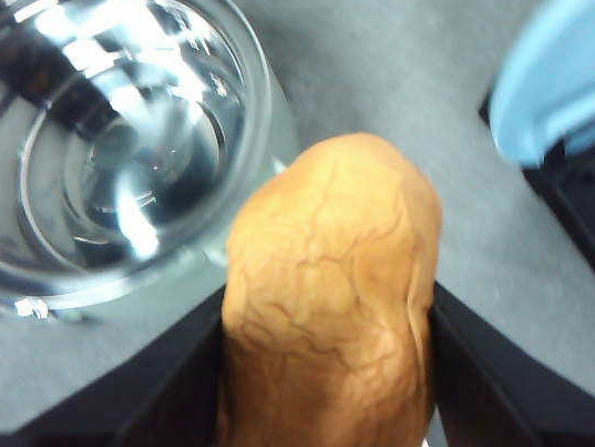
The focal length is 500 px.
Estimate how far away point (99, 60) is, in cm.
40.5
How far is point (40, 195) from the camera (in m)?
0.398
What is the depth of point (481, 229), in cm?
41.0
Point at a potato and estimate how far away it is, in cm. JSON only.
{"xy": [332, 244], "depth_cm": 10.1}
